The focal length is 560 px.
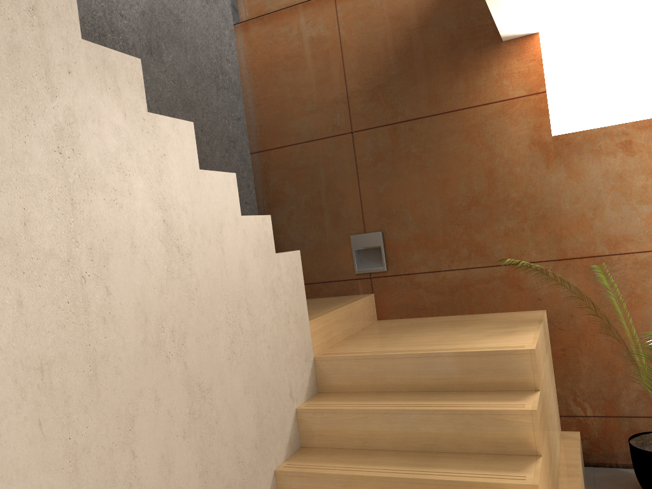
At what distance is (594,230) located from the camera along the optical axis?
319 cm

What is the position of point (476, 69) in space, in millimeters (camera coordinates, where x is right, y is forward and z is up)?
(905, 3394, 1050)

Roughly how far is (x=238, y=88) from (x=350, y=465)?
8.95ft

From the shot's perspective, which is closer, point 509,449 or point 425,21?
point 509,449

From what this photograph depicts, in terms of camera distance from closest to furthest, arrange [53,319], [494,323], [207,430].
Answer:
[53,319] < [207,430] < [494,323]

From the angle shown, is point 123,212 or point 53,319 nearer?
point 53,319

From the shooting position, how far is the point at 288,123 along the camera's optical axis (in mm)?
3922

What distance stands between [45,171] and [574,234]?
2.78 m

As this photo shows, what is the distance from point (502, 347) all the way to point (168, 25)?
2.61m

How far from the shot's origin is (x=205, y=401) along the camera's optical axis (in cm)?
202

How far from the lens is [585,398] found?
3.26 m

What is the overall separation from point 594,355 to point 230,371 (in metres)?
2.18

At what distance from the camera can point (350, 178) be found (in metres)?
3.76

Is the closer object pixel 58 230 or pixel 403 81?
pixel 58 230

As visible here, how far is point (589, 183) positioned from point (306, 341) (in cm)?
183

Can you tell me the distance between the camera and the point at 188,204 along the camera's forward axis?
6.75 ft

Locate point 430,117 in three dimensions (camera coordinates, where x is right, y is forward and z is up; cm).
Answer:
(65, 352, 79)

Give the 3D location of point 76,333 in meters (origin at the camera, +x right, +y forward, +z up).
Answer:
(-0.68, 1.54, -0.24)

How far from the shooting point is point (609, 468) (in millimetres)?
3218

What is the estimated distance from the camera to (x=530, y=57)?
10.7ft

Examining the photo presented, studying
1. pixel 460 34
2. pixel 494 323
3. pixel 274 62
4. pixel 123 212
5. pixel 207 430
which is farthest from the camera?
pixel 274 62

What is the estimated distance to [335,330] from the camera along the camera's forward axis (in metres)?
3.11

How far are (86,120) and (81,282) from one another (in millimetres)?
477
